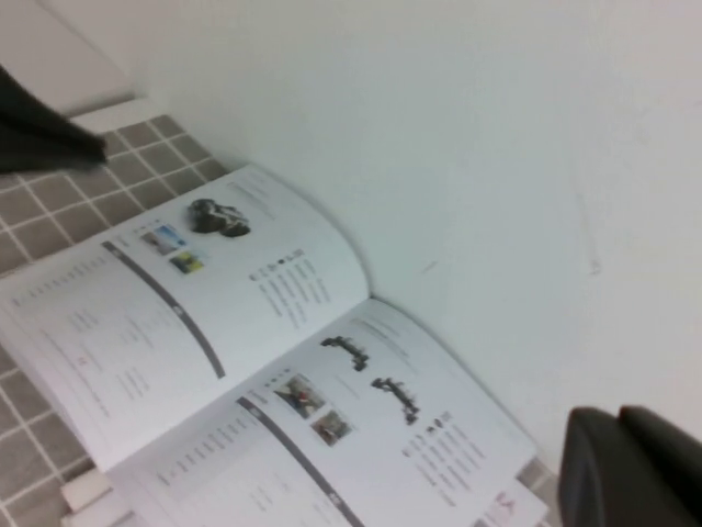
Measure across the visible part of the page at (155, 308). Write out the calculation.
Actual span: about 30.1 cm
Edges: (38, 384), (311, 208)
Apparent span = sqrt((311 - 38)^2 + (384 - 208)^2) = 325 px
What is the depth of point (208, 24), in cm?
65.5
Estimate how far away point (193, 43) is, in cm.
68.6
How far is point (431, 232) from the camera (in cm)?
56.4
